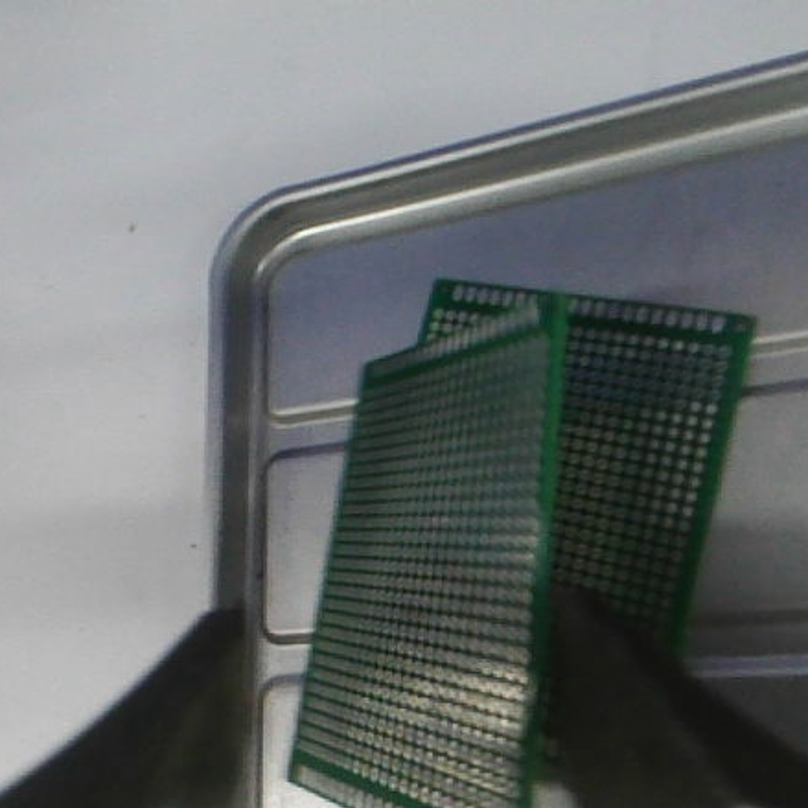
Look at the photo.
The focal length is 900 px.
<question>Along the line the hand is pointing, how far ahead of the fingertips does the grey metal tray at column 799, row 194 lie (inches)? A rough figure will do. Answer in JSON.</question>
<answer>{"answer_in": 3}</answer>
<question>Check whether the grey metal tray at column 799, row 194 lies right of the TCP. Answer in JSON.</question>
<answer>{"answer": true}</answer>
